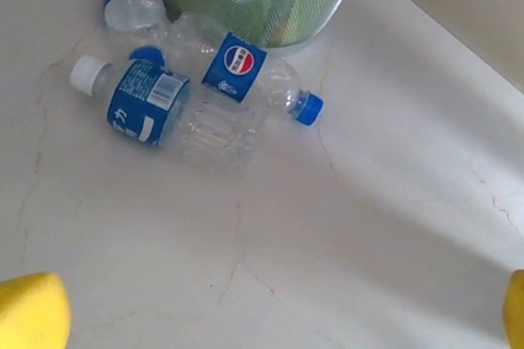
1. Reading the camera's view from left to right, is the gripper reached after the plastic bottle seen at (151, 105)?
yes
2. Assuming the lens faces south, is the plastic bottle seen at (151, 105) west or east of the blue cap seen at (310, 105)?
east
